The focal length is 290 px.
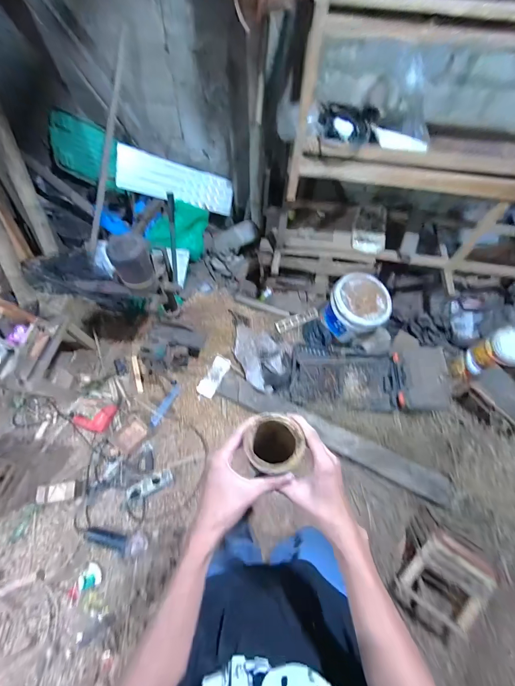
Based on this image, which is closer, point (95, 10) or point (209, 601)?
point (209, 601)

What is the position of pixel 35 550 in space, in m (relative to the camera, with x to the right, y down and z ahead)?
(-0.920, 0.862, 1.210)

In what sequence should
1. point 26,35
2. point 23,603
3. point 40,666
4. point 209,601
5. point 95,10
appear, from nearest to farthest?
point 209,601 < point 40,666 < point 23,603 < point 95,10 < point 26,35

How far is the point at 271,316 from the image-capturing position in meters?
1.83

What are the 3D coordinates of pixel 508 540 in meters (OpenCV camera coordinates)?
(1.136, 0.897, 1.320)

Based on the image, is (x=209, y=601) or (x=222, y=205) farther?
(x=222, y=205)

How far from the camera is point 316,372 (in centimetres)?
158.5

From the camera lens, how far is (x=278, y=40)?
1257 millimetres

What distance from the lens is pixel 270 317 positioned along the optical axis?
5.993 ft

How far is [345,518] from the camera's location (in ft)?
1.20

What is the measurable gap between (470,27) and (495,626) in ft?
7.90

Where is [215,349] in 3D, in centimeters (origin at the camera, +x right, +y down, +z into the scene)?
(-22.9, 3.8, 158.6)

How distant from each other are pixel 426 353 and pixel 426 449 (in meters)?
0.50

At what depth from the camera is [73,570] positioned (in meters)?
1.19

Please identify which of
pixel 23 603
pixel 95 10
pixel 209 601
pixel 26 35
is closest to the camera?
pixel 209 601

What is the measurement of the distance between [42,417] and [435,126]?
231.2 centimetres

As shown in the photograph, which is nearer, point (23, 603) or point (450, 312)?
point (23, 603)

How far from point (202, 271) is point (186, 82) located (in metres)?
0.95

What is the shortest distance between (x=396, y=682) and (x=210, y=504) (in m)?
0.26

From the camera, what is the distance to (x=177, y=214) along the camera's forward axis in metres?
1.62

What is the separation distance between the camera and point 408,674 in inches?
12.05

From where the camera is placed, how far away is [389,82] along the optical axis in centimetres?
132.9

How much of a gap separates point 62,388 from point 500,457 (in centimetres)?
216.5
